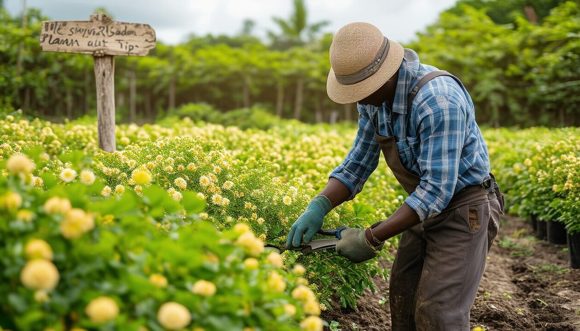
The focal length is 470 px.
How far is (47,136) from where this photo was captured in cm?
424

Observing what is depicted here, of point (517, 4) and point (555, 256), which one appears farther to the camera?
point (517, 4)

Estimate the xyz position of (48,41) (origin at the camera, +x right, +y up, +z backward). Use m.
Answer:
(-1.89, 0.97, -3.64)

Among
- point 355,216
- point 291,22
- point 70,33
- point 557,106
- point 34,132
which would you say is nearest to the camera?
point 355,216

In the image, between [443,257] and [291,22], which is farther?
[291,22]

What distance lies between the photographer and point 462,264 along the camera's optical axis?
2211mm

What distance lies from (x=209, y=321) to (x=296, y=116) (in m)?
18.0

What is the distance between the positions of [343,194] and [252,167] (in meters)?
0.78

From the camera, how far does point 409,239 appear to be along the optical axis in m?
2.55

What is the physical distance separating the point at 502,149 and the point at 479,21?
565 inches

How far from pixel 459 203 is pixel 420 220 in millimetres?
285

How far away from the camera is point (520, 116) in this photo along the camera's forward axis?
16.2 meters

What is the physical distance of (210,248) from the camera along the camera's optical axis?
1.19 meters

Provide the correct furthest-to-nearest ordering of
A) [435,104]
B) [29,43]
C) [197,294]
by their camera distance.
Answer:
[29,43], [435,104], [197,294]

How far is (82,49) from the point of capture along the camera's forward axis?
3.72 m

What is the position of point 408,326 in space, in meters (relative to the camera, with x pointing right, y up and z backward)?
(0.67, -0.91, -2.62)

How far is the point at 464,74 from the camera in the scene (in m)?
16.8

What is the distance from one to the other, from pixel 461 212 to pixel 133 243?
1.65 meters

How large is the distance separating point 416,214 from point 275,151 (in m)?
2.90

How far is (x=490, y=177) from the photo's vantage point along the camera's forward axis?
7.82 ft

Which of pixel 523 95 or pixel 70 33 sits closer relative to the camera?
pixel 70 33

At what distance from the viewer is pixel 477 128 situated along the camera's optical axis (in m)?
2.32

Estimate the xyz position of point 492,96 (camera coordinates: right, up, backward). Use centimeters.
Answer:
(675, 230, -1552)
